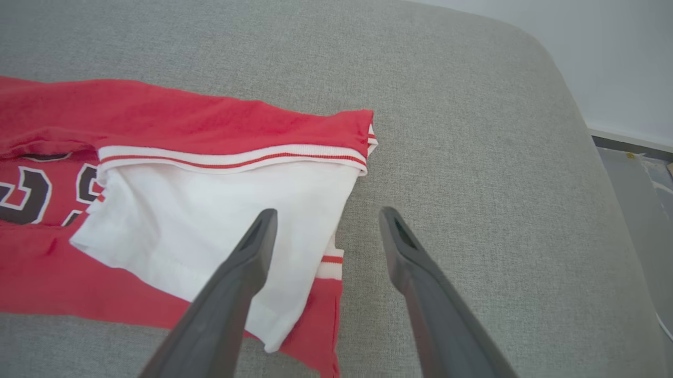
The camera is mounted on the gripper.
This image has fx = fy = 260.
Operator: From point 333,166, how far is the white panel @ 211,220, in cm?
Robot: 8.0 cm.
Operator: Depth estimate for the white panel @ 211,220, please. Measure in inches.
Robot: 5.8 in.
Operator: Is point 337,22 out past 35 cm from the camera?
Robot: No.
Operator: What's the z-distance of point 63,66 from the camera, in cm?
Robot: 20.0 cm.
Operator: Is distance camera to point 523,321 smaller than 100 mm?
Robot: No.
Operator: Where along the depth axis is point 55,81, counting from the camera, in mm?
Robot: 193 mm.
